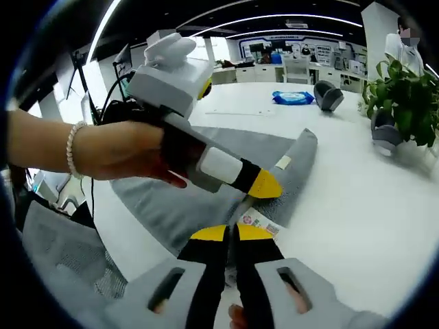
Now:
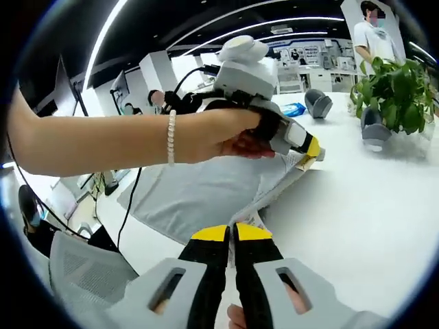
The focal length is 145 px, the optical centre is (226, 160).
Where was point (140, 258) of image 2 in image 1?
[113, 239]
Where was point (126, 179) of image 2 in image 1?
hidden
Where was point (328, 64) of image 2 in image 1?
[339, 64]
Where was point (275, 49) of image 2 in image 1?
[287, 42]
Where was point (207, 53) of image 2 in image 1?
[217, 36]
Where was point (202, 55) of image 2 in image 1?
[211, 38]
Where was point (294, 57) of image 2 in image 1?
[305, 52]
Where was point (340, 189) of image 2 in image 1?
[347, 188]
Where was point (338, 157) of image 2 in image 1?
[346, 153]
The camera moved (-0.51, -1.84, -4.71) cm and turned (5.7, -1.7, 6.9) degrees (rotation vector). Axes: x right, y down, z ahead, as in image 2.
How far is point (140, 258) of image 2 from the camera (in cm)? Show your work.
Match in image 1: (113, 239)
Lens distortion: too large to triangulate
Depth by eye: about 23.0 cm
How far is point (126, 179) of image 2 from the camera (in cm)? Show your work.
Match in image 1: hidden, so can't triangulate
Depth by eye: about 57.6 cm
